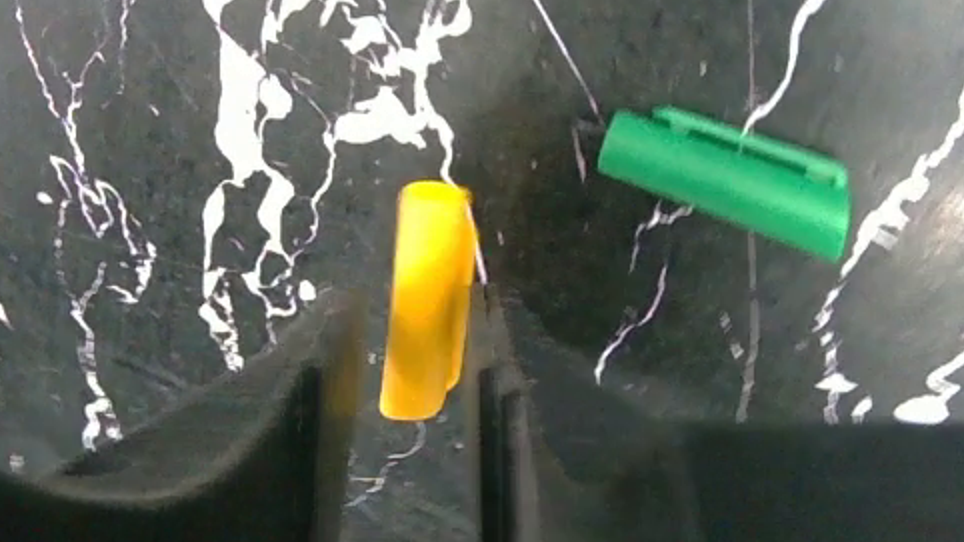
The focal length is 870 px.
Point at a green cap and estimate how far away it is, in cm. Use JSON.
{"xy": [751, 181], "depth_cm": 13.9}
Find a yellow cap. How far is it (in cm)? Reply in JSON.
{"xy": [433, 217], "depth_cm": 13.6}
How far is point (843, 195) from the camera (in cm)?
13.6
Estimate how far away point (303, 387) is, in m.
0.096
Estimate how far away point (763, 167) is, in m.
0.140
